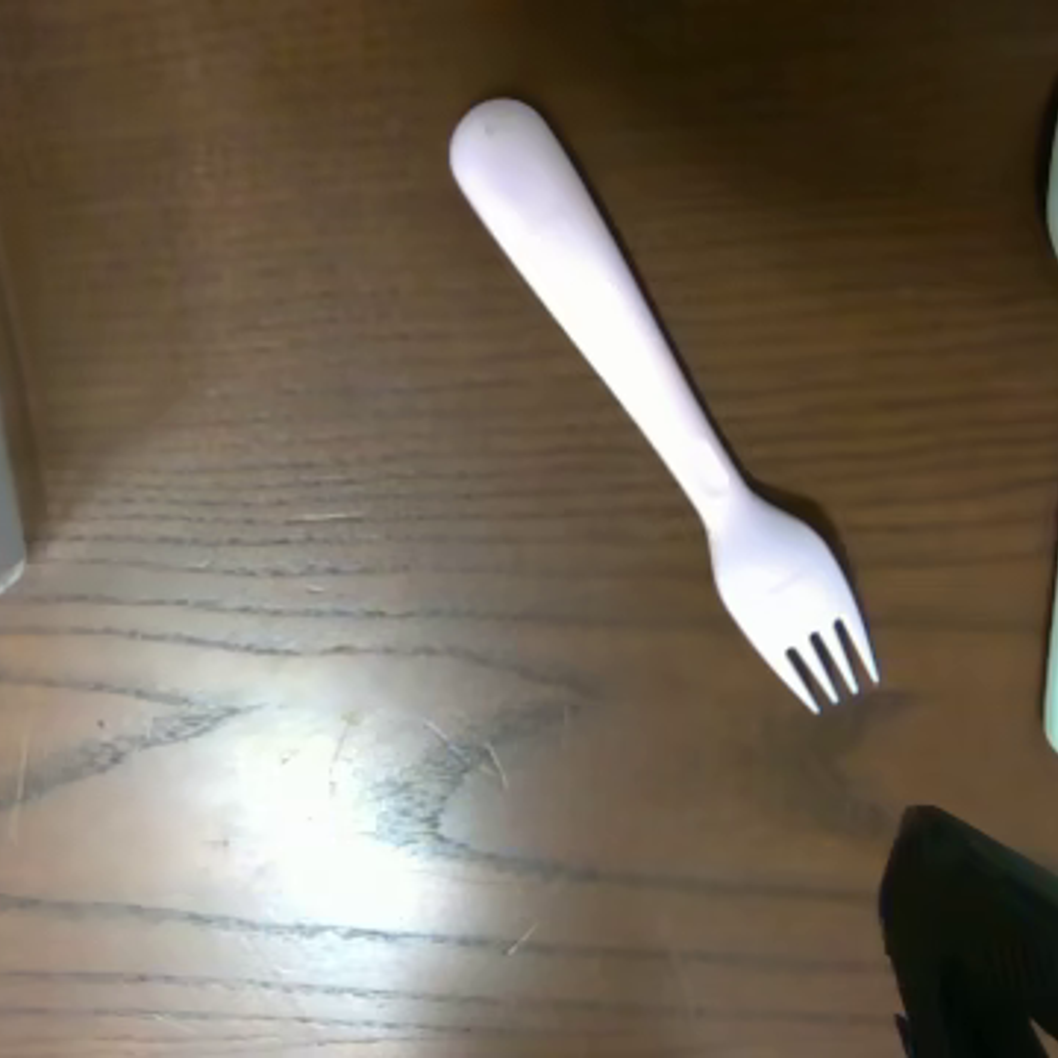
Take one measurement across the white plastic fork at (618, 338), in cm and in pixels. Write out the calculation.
Real size ≈ 15.8 cm
Edge pixels: (470, 115), (854, 693)
Apparent size = √((854 - 470)² + (693 - 115)²) = 694 px
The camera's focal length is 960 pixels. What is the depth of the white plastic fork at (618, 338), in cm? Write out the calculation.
Depth = focal length · real size / apparent size = 960 · 15.8 / 694 = 21.9 cm
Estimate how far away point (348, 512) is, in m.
0.227
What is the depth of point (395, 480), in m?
0.224
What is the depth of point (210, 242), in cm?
21.5
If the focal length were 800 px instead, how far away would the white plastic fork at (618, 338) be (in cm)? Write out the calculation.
Depth = focal length · real size / apparent size = 800 · 15.8 / 694 = 18.2 cm
